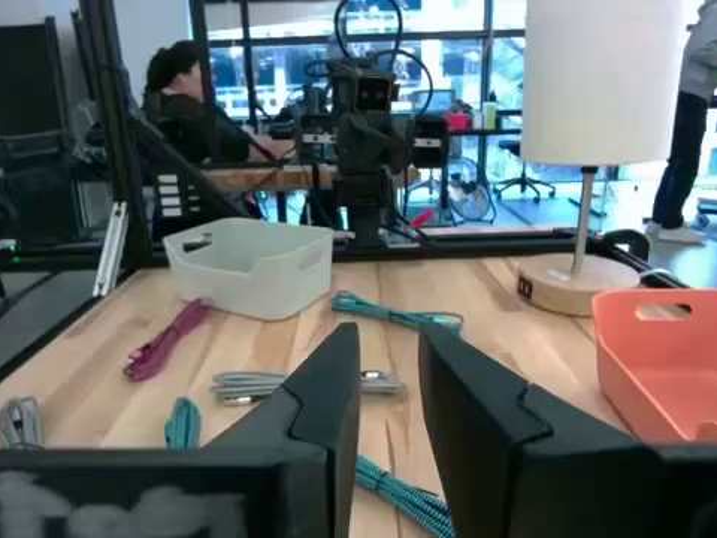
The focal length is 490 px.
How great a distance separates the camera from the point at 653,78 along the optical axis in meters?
0.475

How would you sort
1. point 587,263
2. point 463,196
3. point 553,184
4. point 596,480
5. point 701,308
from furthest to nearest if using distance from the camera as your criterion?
1. point 553,184
2. point 463,196
3. point 587,263
4. point 701,308
5. point 596,480

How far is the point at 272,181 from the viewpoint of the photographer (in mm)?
1770

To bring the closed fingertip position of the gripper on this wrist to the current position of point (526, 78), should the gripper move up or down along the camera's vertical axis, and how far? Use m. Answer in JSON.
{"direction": "up", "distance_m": 0.232}

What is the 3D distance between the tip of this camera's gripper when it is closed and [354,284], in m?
0.567

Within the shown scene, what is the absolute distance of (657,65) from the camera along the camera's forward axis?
0.472 metres

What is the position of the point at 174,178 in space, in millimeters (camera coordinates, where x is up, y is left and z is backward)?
(147, 299, -783)

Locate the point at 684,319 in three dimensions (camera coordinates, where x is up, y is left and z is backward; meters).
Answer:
(-0.042, -0.273, -0.406)

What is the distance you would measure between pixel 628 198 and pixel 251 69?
3.579 meters

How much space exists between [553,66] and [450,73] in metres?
4.293

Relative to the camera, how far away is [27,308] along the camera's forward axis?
2.681 meters

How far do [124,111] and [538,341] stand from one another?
627mm

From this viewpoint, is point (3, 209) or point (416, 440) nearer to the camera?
point (416, 440)

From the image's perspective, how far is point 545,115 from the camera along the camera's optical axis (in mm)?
523

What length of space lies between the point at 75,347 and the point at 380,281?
38.1 centimetres

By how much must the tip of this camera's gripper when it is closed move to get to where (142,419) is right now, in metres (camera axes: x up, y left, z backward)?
(-0.106, 0.187, -0.288)

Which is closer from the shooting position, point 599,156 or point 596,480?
point 596,480

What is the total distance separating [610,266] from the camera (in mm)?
612

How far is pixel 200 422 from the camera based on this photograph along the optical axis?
0.387m

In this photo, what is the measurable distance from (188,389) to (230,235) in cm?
33.0

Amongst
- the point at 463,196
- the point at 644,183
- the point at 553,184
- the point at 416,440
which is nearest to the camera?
the point at 416,440

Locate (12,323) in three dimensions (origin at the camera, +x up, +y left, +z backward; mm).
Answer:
(-285, 1805, -2496)

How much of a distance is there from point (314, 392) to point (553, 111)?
0.524 m

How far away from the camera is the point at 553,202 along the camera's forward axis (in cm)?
467.0

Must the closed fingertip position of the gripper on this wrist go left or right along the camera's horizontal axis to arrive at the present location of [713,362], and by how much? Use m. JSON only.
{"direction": "right", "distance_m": 0.298}

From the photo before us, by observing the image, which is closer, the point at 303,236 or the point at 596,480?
the point at 596,480

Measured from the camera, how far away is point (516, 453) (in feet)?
0.210
